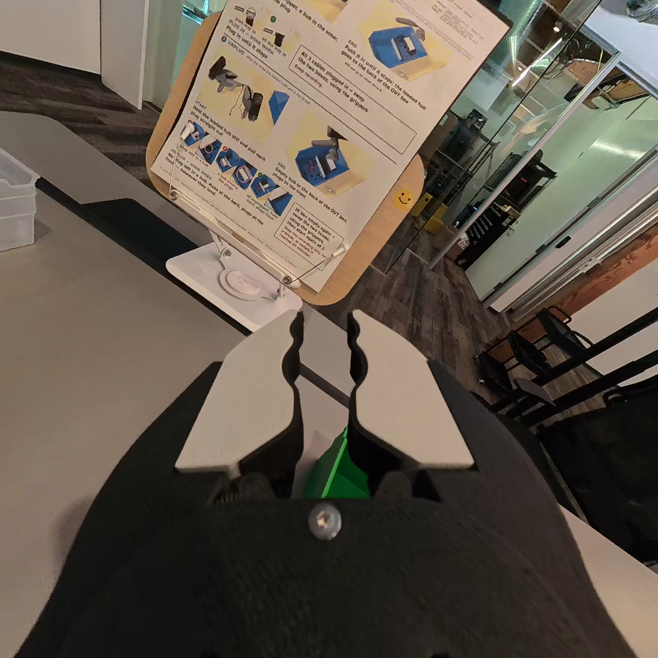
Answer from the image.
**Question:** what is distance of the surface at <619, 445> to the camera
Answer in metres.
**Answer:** 1.05

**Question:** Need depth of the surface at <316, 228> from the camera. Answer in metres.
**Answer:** 0.37

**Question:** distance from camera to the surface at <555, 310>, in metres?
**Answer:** 2.42

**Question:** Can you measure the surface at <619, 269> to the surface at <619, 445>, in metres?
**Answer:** 1.80

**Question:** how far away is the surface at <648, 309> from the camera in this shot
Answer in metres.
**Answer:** 3.74

